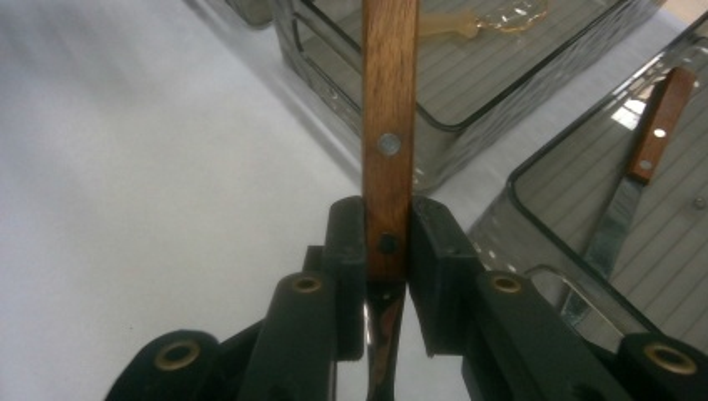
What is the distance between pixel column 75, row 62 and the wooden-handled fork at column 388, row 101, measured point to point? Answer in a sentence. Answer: A straight line from pixel column 75, row 62 to the wooden-handled fork at column 388, row 101 would be 0.292 m long.
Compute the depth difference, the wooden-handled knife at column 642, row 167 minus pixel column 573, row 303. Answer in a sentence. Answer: Subtracting the depth of pixel column 573, row 303 from that of the wooden-handled knife at column 642, row 167 gives 0.064 m.
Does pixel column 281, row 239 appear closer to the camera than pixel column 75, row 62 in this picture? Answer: Yes.
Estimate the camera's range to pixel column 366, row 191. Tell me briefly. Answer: Pixel column 366, row 191 is at a depth of 0.083 m.
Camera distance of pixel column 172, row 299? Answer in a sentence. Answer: From the lens, pixel column 172, row 299 is about 0.201 m away.
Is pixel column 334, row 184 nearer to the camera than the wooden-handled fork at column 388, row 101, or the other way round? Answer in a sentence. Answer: Weighing the wooden-handled fork at column 388, row 101 against pixel column 334, row 184 for camera distance, the nearer is the wooden-handled fork at column 388, row 101.
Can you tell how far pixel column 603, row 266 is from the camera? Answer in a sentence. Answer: The camera's distance to pixel column 603, row 266 comes out to 0.203 m.
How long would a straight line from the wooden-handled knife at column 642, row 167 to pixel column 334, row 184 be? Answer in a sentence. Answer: Measured point to point, the wooden-handled knife at column 642, row 167 and pixel column 334, row 184 are 0.185 m apart.
